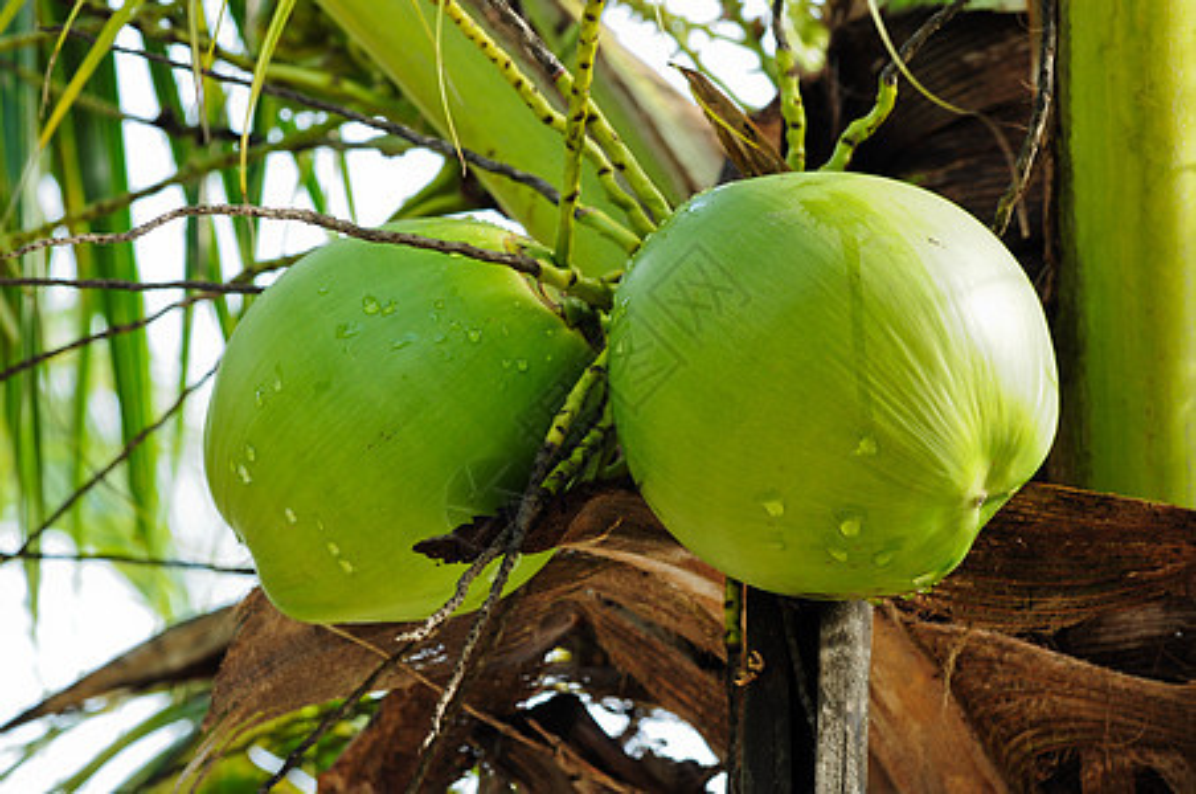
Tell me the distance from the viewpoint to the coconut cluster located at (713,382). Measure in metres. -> It's about 0.876 m away.
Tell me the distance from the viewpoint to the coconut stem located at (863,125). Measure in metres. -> It's about 0.996 m away.
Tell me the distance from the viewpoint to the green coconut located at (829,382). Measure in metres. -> It's about 0.857 m away.
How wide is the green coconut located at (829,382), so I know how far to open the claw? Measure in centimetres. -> I'd say 19.2 cm.
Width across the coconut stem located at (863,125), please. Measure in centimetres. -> I'd say 1.0 cm.
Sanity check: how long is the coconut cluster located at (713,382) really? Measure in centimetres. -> It's 36.6 cm long.
